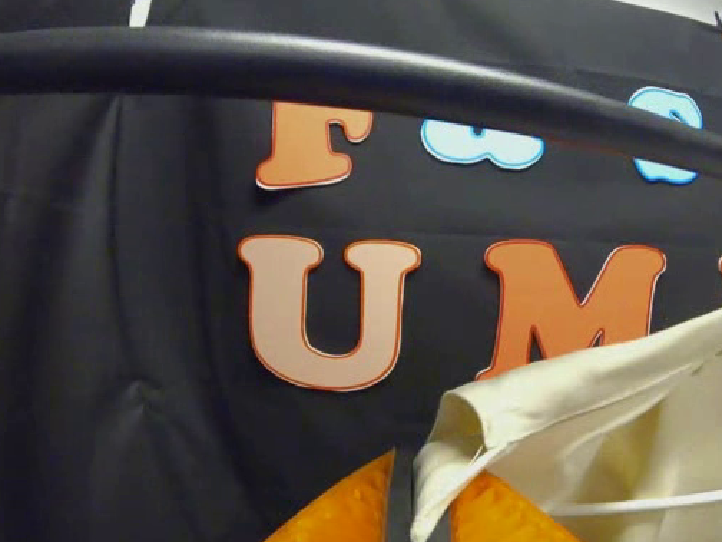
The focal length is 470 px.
- the cream garment @ <718, 438> distance from lens: 5.3 inches
- the spot at <131, 498> depth value: 28.4 inches
- camera depth of the spot at <90, 142>: 30.3 inches
- the spot at <27, 297> camera depth: 23.7 inches
- range to the spot at <305, 496>: 32.4 inches
